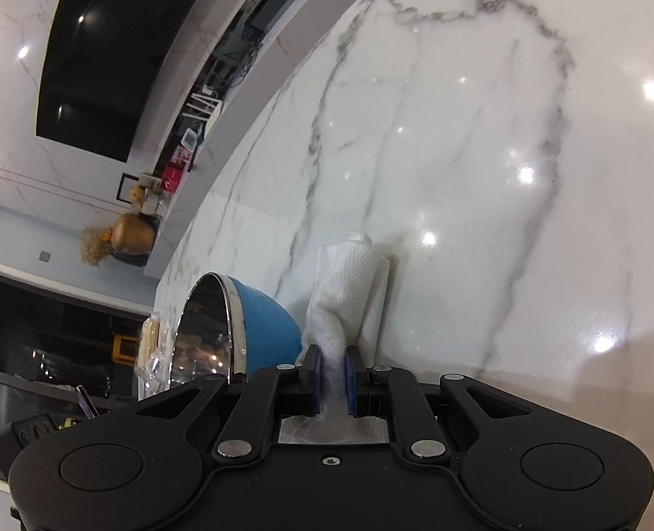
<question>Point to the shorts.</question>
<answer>I'd need a view that shows the shorts, and this one doesn't.</answer>
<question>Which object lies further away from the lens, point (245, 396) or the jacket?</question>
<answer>I don't see any jacket in this image.</answer>
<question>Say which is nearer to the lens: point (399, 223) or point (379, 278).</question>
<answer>Point (379, 278)</answer>
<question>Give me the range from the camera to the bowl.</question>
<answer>0.140m</answer>
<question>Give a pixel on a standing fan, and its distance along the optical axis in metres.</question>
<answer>This image doesn't seem to have a standing fan in it.</answer>
